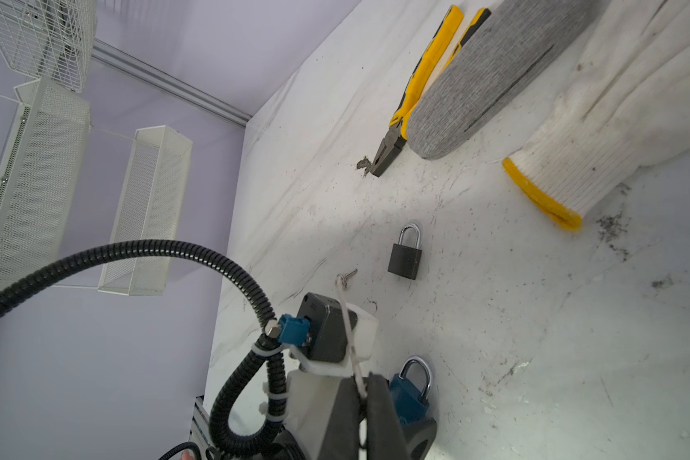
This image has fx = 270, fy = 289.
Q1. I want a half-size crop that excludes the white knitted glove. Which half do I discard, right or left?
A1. Right.

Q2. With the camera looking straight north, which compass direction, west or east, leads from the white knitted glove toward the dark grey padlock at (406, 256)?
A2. West.

